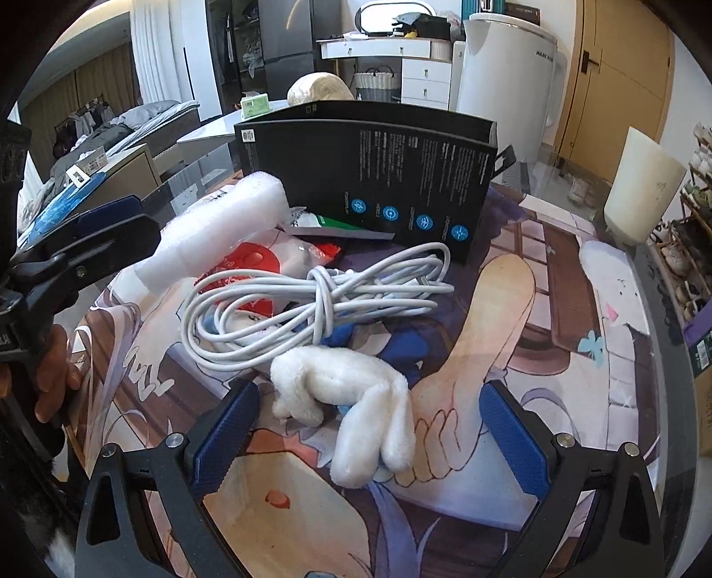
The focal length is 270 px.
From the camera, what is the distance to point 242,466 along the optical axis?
0.318 feet

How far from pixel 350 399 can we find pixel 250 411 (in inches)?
1.80

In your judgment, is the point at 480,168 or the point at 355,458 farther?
the point at 480,168

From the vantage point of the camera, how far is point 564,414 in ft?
0.350

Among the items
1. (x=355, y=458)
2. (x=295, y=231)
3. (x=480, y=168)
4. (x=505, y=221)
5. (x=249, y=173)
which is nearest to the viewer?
(x=355, y=458)

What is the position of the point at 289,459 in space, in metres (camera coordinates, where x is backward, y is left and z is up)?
(-0.100, 0.034, -0.065)

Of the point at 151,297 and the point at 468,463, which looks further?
the point at 151,297

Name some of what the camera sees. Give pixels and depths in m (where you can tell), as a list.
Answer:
- white plush toy (352, 400): 0.091 m
- coiled white cable (311, 303)
- printed mat (555, 355): 0.127 m

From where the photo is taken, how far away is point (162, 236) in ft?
0.342

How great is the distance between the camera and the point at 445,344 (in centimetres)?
13.5

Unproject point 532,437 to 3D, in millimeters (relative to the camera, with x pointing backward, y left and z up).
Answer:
(-66, -51, -40)

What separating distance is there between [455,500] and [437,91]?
207.7 centimetres

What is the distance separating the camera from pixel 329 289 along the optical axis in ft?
0.339

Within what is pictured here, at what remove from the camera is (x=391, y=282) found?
119mm

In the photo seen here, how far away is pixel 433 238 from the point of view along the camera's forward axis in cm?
16.2

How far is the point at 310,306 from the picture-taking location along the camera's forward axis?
0.338 ft

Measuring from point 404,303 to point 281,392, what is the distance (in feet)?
0.206

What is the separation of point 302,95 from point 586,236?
47.1cm
